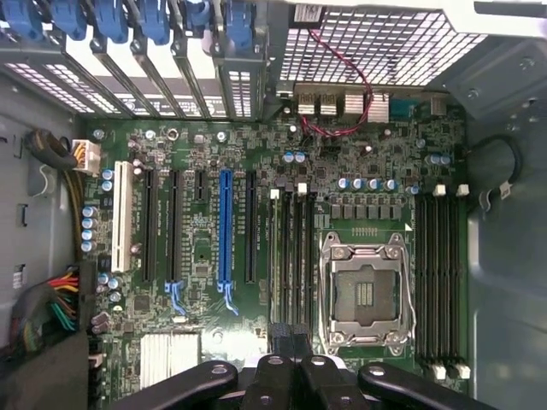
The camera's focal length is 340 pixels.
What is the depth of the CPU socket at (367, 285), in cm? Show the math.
True size: about 8.4 cm
Opposite edges: (367, 244), (367, 345)
Size in the image = 345 - 244 = 101 px
Depth = focal length * true size / size in the image = 340 * 8.4 / 101 = 28.3 cm
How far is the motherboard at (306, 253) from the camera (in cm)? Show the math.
True size: about 31.0 cm
Opposite edges: (96, 263), (465, 247)
Size in the image = sqrt((465 - 96)^2 + (263 - 247)^2) = 369 px
Depth = focal length * true size / size in the image = 340 * 31.0 / 369 = 28.6 cm
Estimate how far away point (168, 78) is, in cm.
20.3
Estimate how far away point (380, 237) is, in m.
0.288
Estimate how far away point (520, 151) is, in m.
0.237
